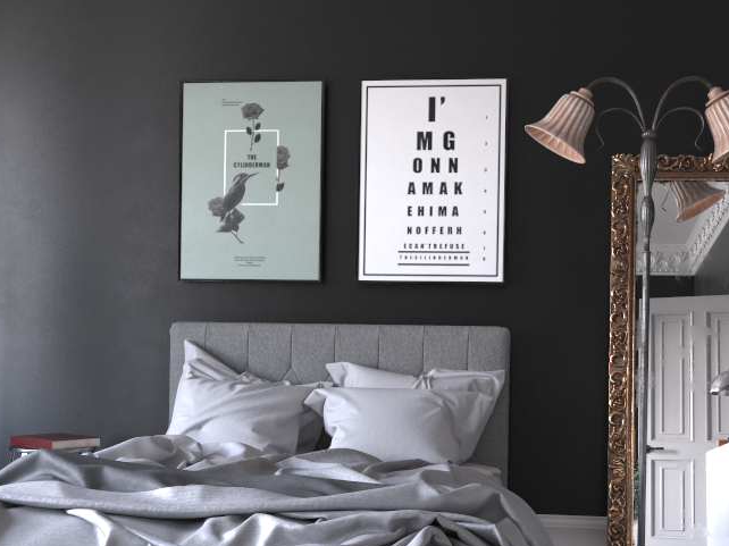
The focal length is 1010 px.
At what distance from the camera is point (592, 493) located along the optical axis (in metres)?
5.08

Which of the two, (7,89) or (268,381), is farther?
(7,89)

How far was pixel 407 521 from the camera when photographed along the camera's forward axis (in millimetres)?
2756

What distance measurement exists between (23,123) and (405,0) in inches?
87.0

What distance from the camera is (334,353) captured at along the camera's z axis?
17.0 feet

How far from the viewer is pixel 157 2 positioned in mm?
5675

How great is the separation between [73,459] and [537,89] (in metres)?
3.09

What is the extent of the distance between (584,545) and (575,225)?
1.66 m

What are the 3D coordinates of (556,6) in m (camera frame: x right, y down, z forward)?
(1.00, -1.38, 5.30)

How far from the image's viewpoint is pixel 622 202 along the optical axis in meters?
5.09

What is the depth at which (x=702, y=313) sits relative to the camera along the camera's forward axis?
16.3 feet

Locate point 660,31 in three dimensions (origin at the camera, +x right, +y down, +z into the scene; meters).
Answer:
(1.52, -1.24, 5.20)

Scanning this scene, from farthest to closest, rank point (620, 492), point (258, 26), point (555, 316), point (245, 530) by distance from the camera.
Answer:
point (258, 26), point (555, 316), point (620, 492), point (245, 530)

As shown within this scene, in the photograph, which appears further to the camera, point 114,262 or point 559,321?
point 114,262

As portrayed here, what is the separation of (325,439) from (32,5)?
9.53ft

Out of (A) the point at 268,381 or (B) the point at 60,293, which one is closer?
(A) the point at 268,381

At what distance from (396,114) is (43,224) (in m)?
2.04

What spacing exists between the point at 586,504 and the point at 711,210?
163 cm

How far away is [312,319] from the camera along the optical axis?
17.7 feet

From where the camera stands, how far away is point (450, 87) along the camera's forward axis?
5314 millimetres

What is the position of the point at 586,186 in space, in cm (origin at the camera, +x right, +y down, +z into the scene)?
(115, -45, 520)

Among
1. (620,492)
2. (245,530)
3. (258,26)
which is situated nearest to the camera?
(245,530)

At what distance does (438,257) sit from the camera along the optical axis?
5258mm
